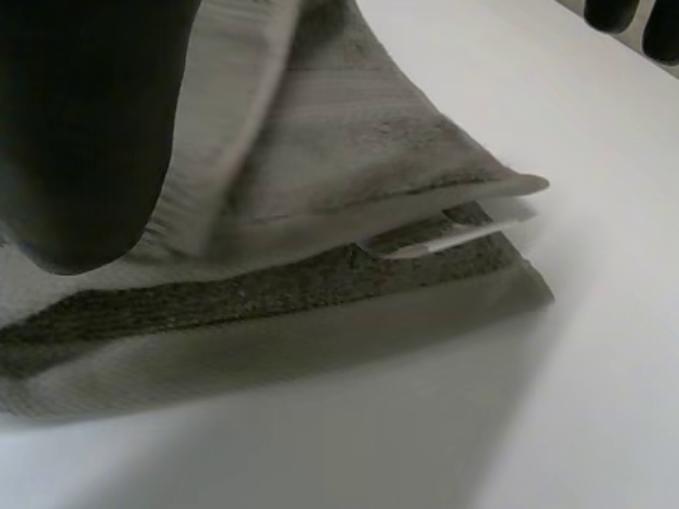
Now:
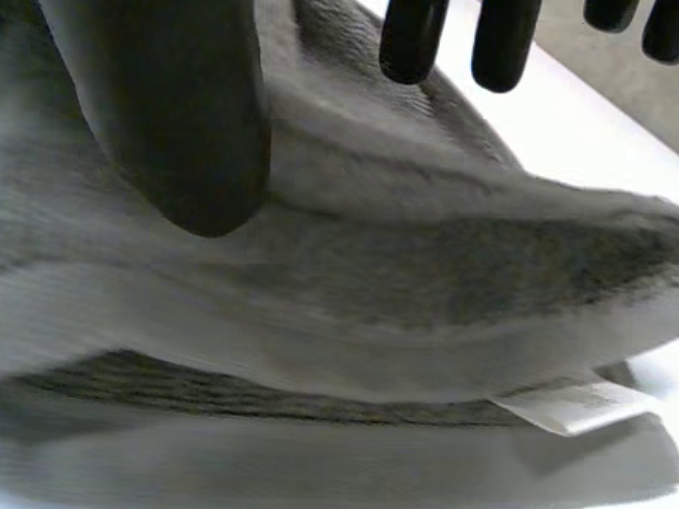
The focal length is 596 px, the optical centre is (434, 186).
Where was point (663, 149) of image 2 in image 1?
out of view
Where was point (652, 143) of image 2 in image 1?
out of view
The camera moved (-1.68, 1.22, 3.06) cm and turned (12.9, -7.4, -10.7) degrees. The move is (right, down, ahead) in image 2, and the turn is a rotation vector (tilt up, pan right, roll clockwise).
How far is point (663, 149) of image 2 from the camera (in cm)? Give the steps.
Match in image 1: out of view, so can't triangulate
Depth by eye ≈ 60.6 cm
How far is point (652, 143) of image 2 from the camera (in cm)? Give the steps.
Match in image 1: out of view, so can't triangulate
Depth by eye ≈ 61.0 cm
